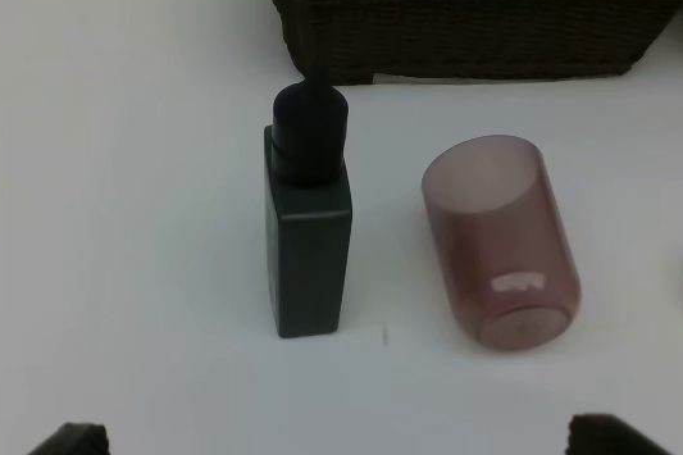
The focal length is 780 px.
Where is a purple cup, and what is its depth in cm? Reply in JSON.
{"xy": [502, 244], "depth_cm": 38.7}
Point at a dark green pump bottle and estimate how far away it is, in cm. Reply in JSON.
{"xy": [312, 223], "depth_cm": 32.5}
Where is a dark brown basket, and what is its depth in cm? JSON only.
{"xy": [463, 19], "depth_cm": 48.2}
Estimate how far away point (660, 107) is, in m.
0.53
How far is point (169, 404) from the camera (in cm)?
39.0
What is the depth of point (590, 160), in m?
0.50
